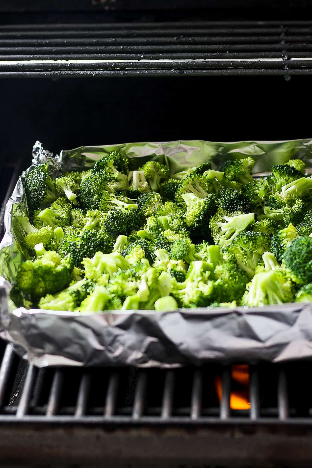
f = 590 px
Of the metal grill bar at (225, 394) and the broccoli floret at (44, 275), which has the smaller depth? That's the metal grill bar.
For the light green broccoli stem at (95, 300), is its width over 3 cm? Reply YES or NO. NO
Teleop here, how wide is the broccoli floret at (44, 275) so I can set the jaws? It's about 5.3 cm across.
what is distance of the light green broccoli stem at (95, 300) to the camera 49.3 cm.
